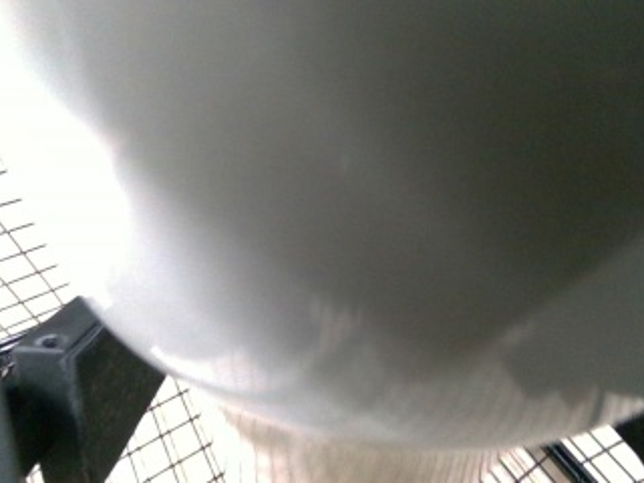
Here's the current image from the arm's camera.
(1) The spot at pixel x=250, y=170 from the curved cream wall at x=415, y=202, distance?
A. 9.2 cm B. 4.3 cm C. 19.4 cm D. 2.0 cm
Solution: D. 2.0 cm
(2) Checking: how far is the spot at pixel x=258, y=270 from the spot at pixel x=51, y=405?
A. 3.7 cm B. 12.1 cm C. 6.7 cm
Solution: A. 3.7 cm
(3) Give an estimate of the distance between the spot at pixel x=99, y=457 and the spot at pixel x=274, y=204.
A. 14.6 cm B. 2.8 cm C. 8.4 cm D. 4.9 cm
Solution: D. 4.9 cm
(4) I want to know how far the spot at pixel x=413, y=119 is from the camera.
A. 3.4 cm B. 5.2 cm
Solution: B. 5.2 cm
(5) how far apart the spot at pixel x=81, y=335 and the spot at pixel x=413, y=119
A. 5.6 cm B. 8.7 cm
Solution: A. 5.6 cm
